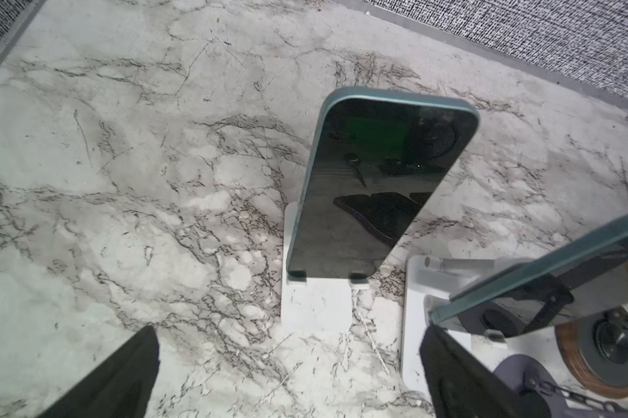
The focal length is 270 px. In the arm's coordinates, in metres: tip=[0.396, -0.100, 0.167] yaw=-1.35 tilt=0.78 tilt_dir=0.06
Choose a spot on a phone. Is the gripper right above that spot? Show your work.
Phone: at (391, 140)
Spot straight below the gripper: (259, 300)
Error right in the image ~ 0.047 m
Error up in the image ~ 0.073 m
Image right, in the arm's axes = (cos(yaw), sin(yaw)) = (cos(-1.35), sin(-1.35)) = (0.219, -0.976)
Image up, in the arm's axes = (-sin(yaw), cos(yaw)) = (0.976, 0.219)
Move = error right * image right + error up * image up = 0.047 * (0.219, -0.976) + 0.073 * (0.976, 0.219) = (0.082, -0.030) m
Target = tip + move = (0.396, -0.100) + (0.082, -0.030) = (0.478, -0.130) m
Distance to move = sqrt(0.082**2 + (-0.030)**2) = 0.087 m
Lined up (within 0.02 m)? 0.087 >= 0.02, so no
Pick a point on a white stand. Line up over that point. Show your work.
White stand: at (316, 301)
Spot straight below the gripper: (259, 300)
Error right in the image ~ 0.051 m
Error up in the image ~ -0.001 m
Image right, in the arm's axes = (cos(yaw), sin(yaw)) = (cos(-1.35), sin(-1.35)) = (0.219, -0.976)
Image up, in the arm's axes = (-sin(yaw), cos(yaw)) = (0.976, 0.219)
Move = error right * image right + error up * image up = 0.051 * (0.219, -0.976) + (-0.001) * (0.976, 0.219) = (0.010, -0.050) m
Target = tip + move = (0.396, -0.100) + (0.010, -0.050) = (0.406, -0.150) m
Distance to move = sqrt(0.010**2 + (-0.050)**2) = 0.051 m
Lined up to begin with (within 0.02 m)? 0.051 >= 0.02, so no
